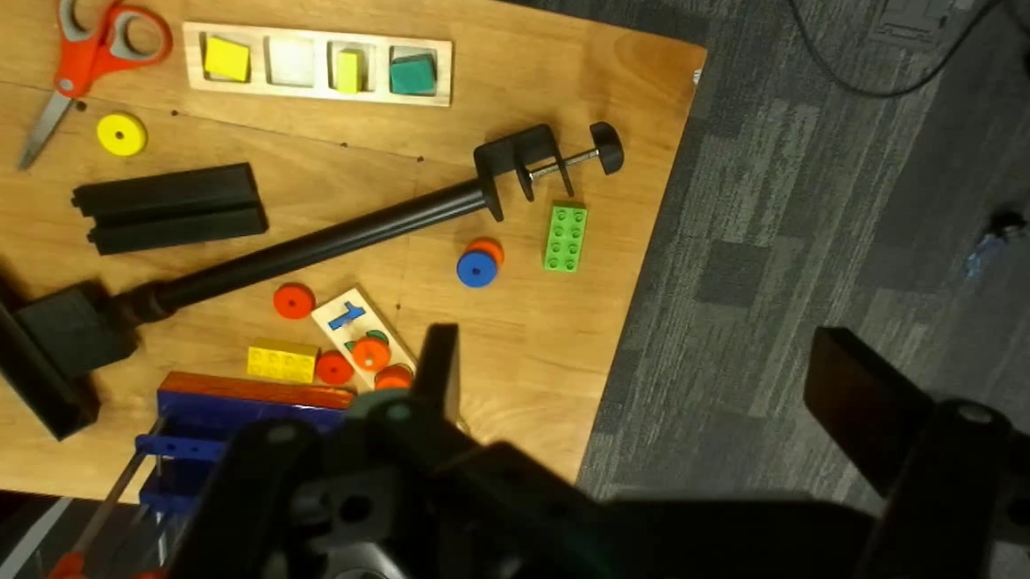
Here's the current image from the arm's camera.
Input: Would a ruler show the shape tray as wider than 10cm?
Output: no
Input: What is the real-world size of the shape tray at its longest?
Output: roughly 22.1cm
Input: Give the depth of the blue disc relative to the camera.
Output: roughly 61.7cm
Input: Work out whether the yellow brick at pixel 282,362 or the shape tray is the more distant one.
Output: the yellow brick
